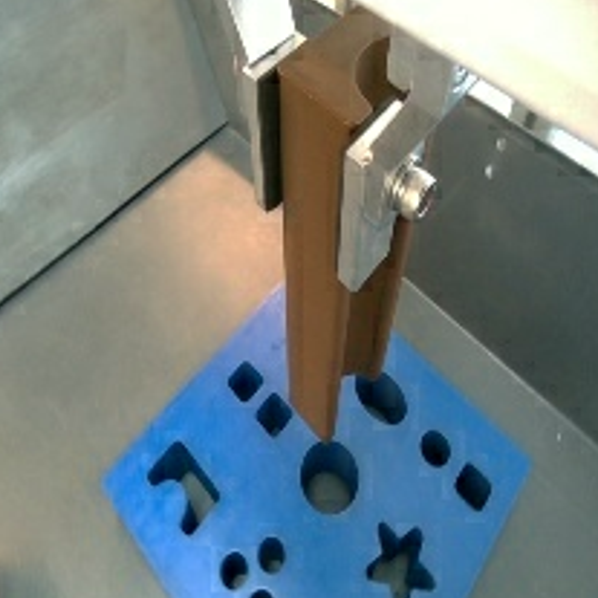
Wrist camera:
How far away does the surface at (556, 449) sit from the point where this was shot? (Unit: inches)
I'd estimate 15.6 in.
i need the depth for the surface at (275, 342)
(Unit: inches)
It's about 15.2 in away.
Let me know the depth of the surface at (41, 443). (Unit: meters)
Maybe 0.394 m.
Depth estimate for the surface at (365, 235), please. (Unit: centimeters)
12.6 cm, roughly.
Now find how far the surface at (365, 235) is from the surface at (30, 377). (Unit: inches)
~16.2 in
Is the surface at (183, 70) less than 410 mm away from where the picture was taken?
No
